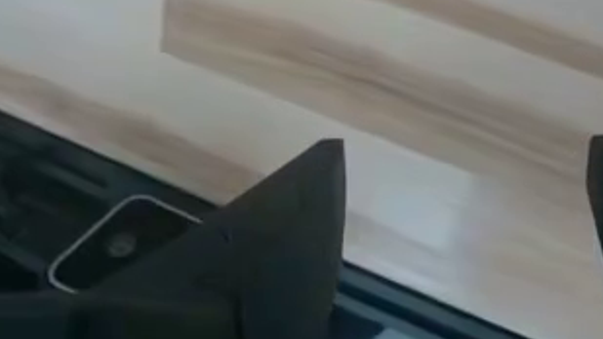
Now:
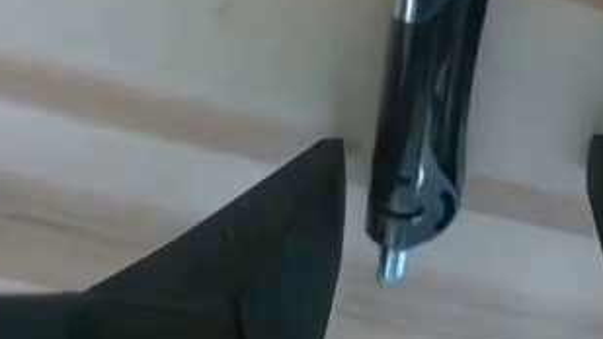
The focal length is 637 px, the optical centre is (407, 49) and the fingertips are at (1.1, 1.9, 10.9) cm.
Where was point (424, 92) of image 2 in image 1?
out of view
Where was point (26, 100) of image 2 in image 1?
[395, 0]
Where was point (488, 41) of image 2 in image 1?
out of view
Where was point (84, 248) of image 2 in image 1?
[405, 108]
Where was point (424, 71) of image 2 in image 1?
out of view
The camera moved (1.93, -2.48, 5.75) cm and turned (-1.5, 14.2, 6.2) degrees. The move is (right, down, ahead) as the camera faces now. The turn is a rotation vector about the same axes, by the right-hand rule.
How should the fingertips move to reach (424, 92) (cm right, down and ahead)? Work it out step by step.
Match in image 1: out of view, so can't triangulate
Estimated depth ≈ 10.1 cm
Right of the camera = (x - centre x) * depth / focal length = (424 - 407) * 10.1 / 637 = 0.3 cm
Down from the camera = (y - centre y) * depth / focal length = (92 - 49) * 10.1 / 637 = 0.7 cm
From the fingertips = (right, down, depth) - fingertips = (0.3, 0.7, 10.1) - (1.1, 1.9, 10.9) = (-0.8, -1.2, -0.8) cm
Between the fingers? maybe
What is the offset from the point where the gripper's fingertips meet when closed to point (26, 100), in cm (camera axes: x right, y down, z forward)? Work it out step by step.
Match in image 1: (395, 0)
Lens distortion: small
Corrected for the turn = (395, 0) rotated by (1.5, -14.2, -6.2) degrees = (227, -9)
Shift in x = 227 - 26 = 201 px
Pixels from centre = 227 - 407 = -180 px
Depth = (focal length * move right - pixels from centre * move ahead) / shift = (637 * 1.93 - (-180) * 5.75) / 201 = (1229.41 - (-1035)) / 201 = 2264.41 / 201 = 11.3 cm
Right of the camera = (x - centre x) * depth / focal length = (26 - 407) * 11.3 / 637 = -6.8 cm
Down from the camera = (y - centre y) * depth / focal length = (100 - 49) * 11.3 / 637 = 0.9 cm
From the fingertips = (right, down, depth) - fingertips = (-6.8, 0.9, 11.3) - (1.1, 1.9, 10.9) = (-7.9, -1.0, 0.4) cm
Between the fingers? no
